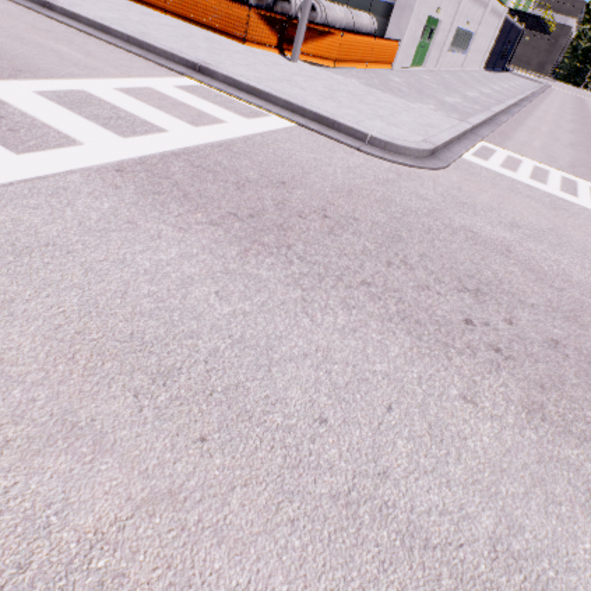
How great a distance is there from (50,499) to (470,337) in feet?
11.2

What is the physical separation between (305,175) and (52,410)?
15.7 ft

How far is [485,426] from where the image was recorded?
328 centimetres

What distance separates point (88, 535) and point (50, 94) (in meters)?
6.53

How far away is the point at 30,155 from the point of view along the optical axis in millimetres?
4838

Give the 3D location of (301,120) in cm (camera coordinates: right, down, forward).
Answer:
(12, -348, 859)

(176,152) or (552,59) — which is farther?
(552,59)

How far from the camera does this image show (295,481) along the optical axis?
2.59m

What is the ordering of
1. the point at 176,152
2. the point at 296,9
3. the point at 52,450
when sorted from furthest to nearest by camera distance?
the point at 296,9 → the point at 176,152 → the point at 52,450

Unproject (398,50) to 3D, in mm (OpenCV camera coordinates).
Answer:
(4734, -11191, 19424)

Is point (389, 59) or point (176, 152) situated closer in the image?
point (176, 152)

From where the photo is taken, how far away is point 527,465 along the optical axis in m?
3.09

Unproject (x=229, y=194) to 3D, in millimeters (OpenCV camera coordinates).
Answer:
(-778, -1220, 5297)

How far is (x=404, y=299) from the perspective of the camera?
4392 millimetres

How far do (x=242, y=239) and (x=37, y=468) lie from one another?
2.74 meters

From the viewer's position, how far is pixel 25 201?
162 inches

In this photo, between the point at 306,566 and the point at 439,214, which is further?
the point at 439,214

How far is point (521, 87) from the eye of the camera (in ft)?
126

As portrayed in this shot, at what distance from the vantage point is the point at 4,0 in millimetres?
11016

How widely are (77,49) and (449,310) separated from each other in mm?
9133

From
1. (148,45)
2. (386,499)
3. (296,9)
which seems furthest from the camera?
(296,9)

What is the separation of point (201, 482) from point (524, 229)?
6.44 m

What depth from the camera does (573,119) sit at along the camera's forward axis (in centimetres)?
2417
